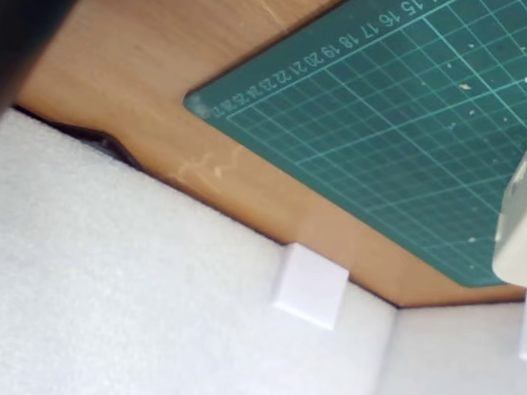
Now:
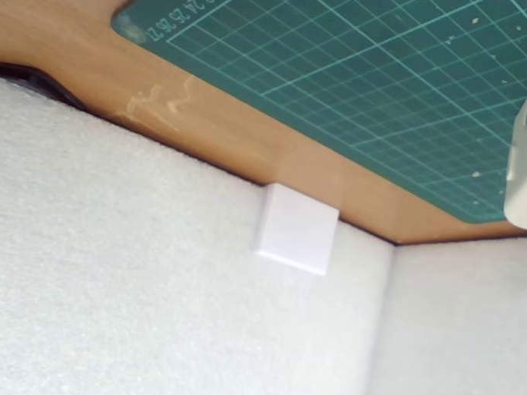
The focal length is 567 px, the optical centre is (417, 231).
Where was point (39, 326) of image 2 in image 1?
[81, 354]
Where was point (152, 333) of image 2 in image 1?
[176, 370]
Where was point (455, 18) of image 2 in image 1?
[456, 109]
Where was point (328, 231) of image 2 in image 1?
[338, 290]
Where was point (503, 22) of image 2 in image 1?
[493, 115]
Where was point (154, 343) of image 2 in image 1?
[177, 380]
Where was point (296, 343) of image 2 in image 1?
[302, 392]
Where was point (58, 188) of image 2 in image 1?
[111, 235]
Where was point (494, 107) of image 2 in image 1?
[486, 181]
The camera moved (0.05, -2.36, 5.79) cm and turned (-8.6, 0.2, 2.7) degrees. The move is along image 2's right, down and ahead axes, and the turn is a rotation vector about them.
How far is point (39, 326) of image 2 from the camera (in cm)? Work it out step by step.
Match in image 1: (81, 354)
Lens distortion: small
Without the rotation = (81, 354) rotated by (8.6, -0.2, -2.7) degrees = (90, 283)
Shift in x = 90 - 39 = 51 px
Pixels from centre = 90 - 417 = -327 px
Depth = (focal length · move right - pixels from centre · move ahead) / shift = (567 · 0.05 - (-327) · 5.79) / 51 = (28.35 - (-1893.33)) / 51 = 1921.68 / 51 = 37.7 cm
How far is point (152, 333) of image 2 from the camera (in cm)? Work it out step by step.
Match in image 1: (176, 370)
Lens distortion: small
Without the rotation = (176, 370) rotated by (8.6, -0.2, -2.7) degrees = (185, 293)
Shift in y = 293 - 333 = -40 px
Pixels from centre = 293 - 231 = 62 px
Depth = (focal length · move down - pixels from centre · move ahead) / shift = (567 · (-2.36) - 62 · 5.79) / (-40) = (-1338.12 - 358.98) / (-40) = -1697.1 / (-40) = 42.4 cm
